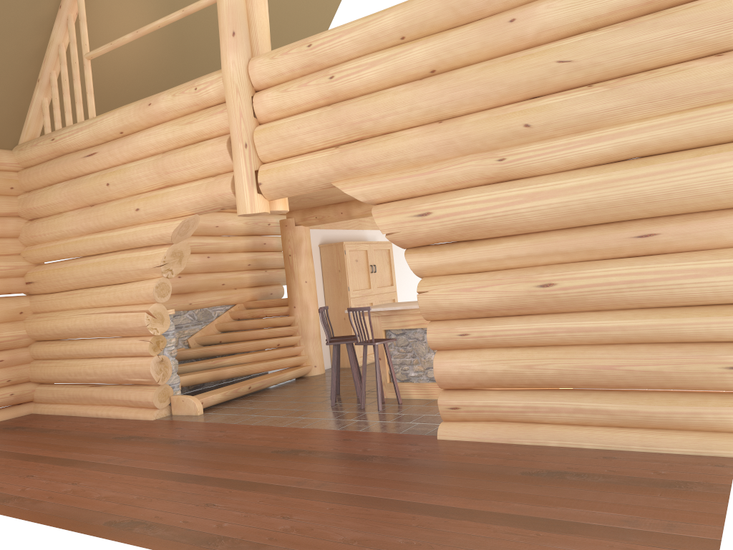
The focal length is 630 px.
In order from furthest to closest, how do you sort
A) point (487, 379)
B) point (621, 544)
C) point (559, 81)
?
point (487, 379) > point (559, 81) > point (621, 544)

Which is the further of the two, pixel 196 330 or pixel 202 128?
pixel 196 330

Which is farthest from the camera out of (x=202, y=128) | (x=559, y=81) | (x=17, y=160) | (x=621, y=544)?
(x=17, y=160)

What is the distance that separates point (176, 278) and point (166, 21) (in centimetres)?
423

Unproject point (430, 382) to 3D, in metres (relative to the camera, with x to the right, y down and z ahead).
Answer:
(0.85, 1.43, 8.46)

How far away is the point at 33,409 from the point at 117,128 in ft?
16.3

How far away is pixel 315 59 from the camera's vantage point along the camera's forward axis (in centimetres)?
717

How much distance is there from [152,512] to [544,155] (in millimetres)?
4509

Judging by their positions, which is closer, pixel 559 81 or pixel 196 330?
pixel 559 81

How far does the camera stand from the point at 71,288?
1010cm

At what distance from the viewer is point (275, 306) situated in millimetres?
12082

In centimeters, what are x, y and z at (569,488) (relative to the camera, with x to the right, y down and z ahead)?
(149, 156, 465)

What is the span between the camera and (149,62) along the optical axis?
11.6 metres

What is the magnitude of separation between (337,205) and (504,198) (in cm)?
550

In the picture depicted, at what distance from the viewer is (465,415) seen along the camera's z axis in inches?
248

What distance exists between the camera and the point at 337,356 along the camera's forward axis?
8.86 m

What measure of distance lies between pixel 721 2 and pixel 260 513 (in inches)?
209

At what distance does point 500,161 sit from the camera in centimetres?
600

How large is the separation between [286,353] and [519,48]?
707 centimetres

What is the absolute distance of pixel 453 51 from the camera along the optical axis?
626cm

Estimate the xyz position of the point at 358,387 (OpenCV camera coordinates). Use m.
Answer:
(-0.11, 1.53, 8.61)

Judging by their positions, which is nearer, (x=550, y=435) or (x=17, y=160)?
(x=550, y=435)

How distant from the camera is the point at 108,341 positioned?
9.44 meters
